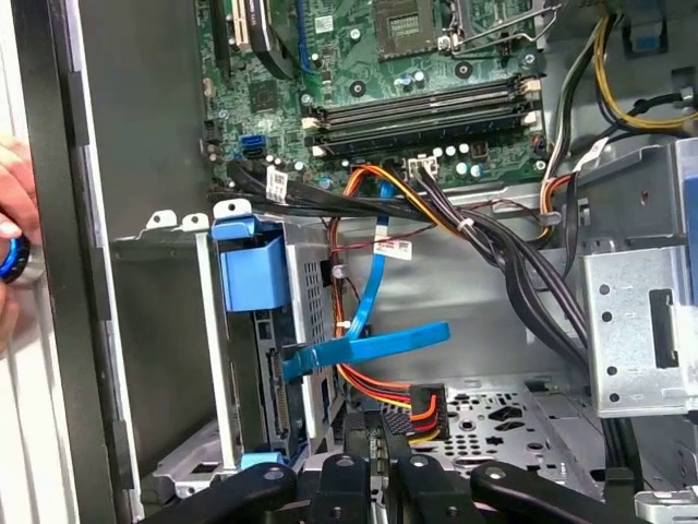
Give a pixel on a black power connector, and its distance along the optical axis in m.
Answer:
[420, 407], 0.181 m

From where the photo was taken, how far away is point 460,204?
1.024 ft

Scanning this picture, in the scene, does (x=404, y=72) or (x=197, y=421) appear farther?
(x=404, y=72)

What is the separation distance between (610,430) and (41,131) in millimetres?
271

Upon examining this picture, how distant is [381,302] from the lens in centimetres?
33.5

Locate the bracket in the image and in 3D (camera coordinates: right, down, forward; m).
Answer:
[253,274], at (-0.040, 0.003, 0.185)

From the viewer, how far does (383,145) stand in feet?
0.982

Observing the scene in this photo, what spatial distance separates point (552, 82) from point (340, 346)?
25.8 centimetres

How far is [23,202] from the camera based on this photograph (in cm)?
35.7

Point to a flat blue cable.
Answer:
(371, 344)

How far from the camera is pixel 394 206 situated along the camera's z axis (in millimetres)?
261

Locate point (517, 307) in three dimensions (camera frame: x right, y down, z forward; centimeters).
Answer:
(8.2, 1.9, 20.7)

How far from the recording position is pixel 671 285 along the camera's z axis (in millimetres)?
153

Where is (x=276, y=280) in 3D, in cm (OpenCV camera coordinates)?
(-3.0, 0.6, 18.9)

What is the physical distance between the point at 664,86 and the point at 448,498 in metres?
0.322

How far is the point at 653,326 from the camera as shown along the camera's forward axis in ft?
0.507

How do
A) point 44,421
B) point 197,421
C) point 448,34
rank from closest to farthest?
point 197,421 < point 448,34 < point 44,421

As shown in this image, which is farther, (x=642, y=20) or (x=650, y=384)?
(x=642, y=20)

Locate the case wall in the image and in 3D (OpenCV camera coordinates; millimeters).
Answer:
(55, 274), at (-125, 3, 184)

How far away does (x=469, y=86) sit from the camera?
0.963ft

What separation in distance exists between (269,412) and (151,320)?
0.319 feet
